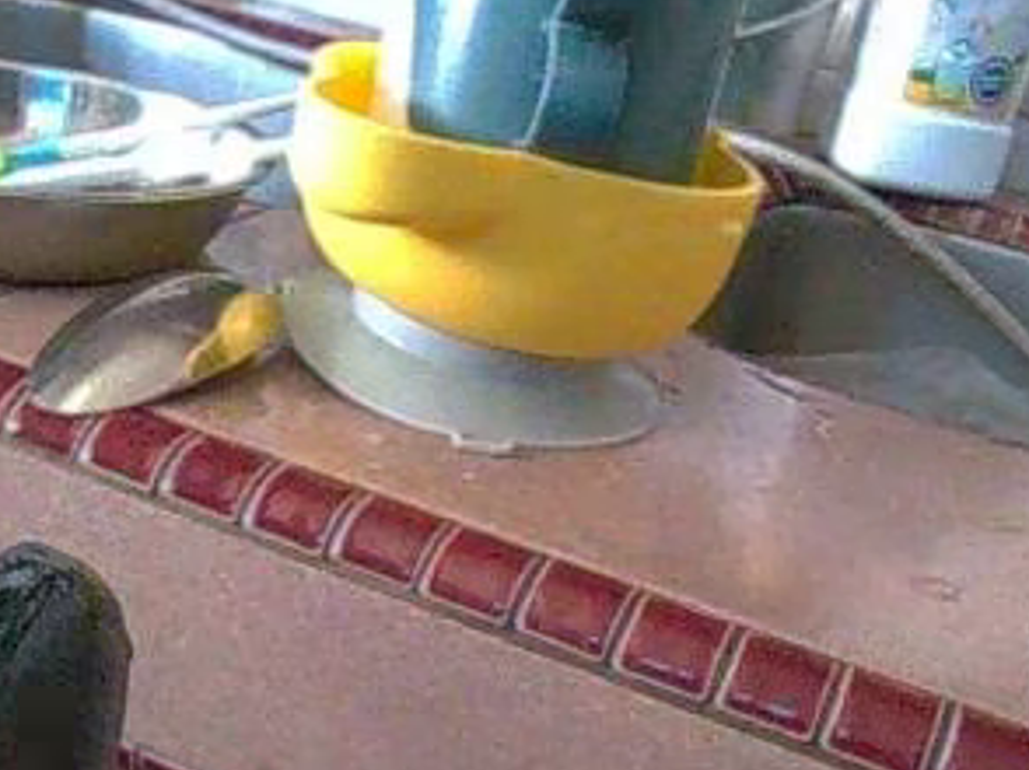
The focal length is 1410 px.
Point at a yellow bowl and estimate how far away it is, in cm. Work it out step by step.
Pixel: (516, 250)
Endpoints: (292, 158), (725, 273)
Size in the image = sqrt((725 - 292)^2 + (273 - 158)^2) = 448 px
Physical size: about 9.7 cm
Depth = focal length * physical size / size in the image = 1410 * 9.7 / 448 = 30.5 cm
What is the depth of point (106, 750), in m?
0.096
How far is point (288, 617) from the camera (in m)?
0.281
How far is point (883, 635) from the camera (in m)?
0.269
